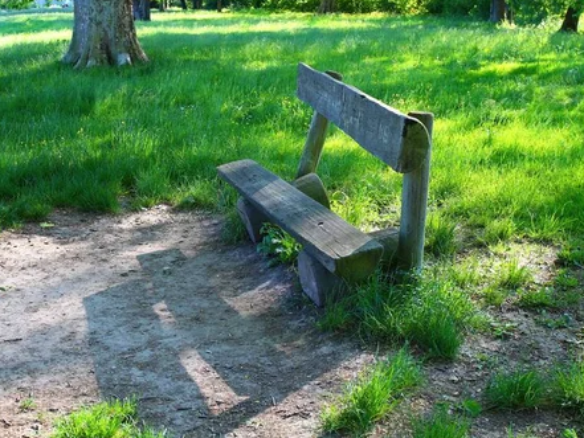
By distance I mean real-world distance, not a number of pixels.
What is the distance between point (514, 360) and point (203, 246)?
2.61m

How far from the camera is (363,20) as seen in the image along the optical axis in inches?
1088

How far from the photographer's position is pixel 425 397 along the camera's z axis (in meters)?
3.18

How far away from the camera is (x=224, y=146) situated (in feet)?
23.5

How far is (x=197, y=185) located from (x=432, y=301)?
304 centimetres

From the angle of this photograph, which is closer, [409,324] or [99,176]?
[409,324]

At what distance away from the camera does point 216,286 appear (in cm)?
464

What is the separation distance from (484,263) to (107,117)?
17.9ft

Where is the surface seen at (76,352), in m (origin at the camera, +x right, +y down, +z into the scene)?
(-1.14, 0.70, 3.78)

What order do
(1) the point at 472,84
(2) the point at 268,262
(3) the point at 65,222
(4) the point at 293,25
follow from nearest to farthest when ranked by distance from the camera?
(2) the point at 268,262, (3) the point at 65,222, (1) the point at 472,84, (4) the point at 293,25

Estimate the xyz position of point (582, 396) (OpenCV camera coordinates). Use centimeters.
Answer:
(124, 76, 302)

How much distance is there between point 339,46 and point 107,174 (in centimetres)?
850

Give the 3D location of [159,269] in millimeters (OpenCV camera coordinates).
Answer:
(-919, 349, 4964)

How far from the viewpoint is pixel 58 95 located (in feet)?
30.9

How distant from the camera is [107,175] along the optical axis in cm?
654

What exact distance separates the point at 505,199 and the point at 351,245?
81.5 inches

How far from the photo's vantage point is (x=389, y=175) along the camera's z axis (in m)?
6.14

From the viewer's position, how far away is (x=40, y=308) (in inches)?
172

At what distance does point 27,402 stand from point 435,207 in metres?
3.26

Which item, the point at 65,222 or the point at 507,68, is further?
the point at 507,68

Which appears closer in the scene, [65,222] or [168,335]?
[168,335]

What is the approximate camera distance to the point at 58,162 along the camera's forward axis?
6722 millimetres

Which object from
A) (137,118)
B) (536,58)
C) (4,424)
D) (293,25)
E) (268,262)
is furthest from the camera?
(293,25)
